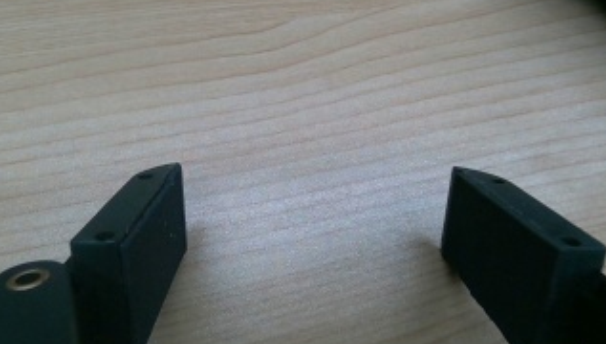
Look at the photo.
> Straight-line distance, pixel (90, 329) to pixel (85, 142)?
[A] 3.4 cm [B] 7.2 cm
B
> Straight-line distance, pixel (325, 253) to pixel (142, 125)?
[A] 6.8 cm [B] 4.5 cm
A
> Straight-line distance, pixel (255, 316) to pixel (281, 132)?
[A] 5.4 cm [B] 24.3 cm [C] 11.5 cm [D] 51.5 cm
A
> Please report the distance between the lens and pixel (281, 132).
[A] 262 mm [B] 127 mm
B
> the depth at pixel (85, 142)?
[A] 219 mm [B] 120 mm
B
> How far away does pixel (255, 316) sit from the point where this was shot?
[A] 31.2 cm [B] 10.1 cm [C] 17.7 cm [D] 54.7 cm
B
